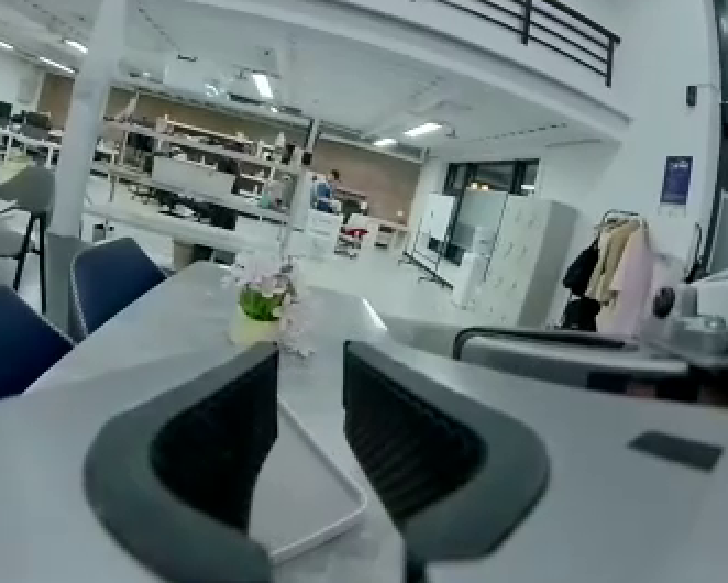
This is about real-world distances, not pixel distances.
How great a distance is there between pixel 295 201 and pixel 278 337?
2.244m

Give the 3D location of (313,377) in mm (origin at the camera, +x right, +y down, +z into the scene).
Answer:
(-104, 186, 729)

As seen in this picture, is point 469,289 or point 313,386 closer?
point 313,386

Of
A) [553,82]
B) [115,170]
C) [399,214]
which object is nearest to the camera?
[115,170]

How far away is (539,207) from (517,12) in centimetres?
234.3

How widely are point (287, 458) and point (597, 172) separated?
4603mm

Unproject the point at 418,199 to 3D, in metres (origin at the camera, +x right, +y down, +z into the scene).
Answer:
(1.160, -1.843, 6.633)

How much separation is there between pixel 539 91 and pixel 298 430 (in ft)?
11.886

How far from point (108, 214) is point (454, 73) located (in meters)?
3.662

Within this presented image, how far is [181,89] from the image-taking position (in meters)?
2.166

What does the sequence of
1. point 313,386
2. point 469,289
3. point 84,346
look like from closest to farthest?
1. point 84,346
2. point 313,386
3. point 469,289

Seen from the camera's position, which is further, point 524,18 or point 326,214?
point 326,214

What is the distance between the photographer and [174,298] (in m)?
0.810

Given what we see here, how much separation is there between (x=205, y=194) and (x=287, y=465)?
2601mm

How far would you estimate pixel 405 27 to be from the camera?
2270 millimetres

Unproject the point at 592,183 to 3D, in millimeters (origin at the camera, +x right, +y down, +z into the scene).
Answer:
(2901, -1153, 3669)

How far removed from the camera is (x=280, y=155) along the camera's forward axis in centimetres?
272.5

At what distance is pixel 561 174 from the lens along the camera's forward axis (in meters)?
4.174

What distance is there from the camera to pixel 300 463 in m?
0.490

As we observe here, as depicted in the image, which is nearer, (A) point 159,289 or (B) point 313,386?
(B) point 313,386

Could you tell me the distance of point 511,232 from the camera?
14.687ft

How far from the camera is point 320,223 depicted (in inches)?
223.05

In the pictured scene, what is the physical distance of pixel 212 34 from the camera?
9.700ft
